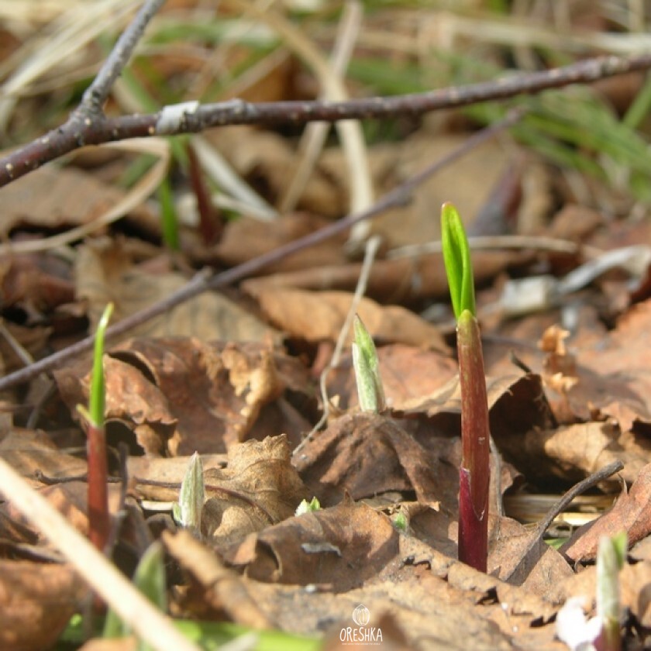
what depth is the pointed leaf tip at x=456, y=261 at
Answer: The pointed leaf tip at x=456, y=261 sits about 294 mm away.
How far into the scene is the bare twig at x=557, y=510, counting from the camera?
Answer: Estimated at 338 mm.
Not the pixel distance, the real one: how far is point x=198, y=388 from the bare twig at x=557, y=510?
Answer: I get 125 mm.
distance from camera to the young sprout at x=469, y=395?
Answer: The camera is 309 mm from the young sprout at x=469, y=395.
